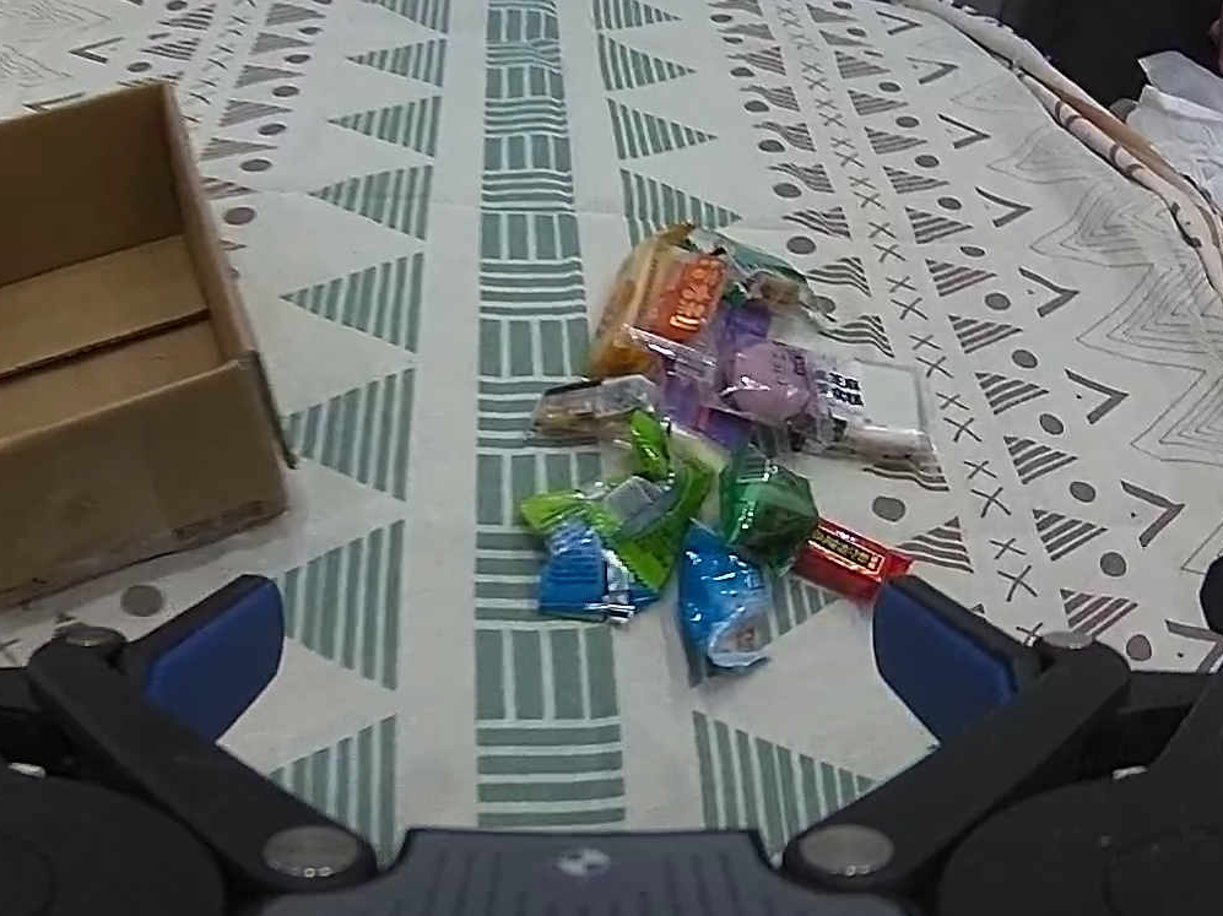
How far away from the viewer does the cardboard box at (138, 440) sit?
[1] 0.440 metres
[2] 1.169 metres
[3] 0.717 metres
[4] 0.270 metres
[4]
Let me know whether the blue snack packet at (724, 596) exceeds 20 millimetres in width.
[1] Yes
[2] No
[1]
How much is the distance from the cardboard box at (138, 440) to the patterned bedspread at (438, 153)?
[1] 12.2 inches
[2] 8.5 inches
[1]
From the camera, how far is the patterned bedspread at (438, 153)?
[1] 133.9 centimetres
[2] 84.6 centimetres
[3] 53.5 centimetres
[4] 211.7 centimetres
[3]
